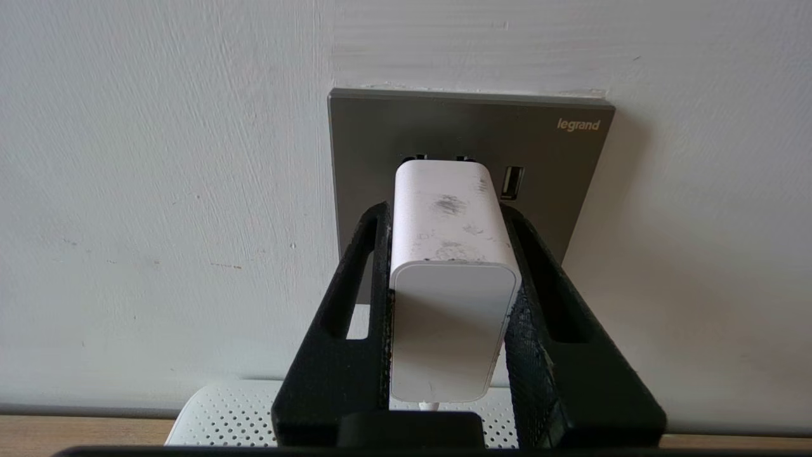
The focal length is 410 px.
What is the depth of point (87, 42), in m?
0.12
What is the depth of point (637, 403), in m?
0.07
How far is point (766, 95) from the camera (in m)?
0.12
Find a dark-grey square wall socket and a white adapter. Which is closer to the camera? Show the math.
Dark-grey square wall socket: at (534, 137), depth: about 12.3 cm
White adapter: at (455, 278), depth: about 9.0 cm
Comparison: 9.0 < 12.3
Answer: white adapter
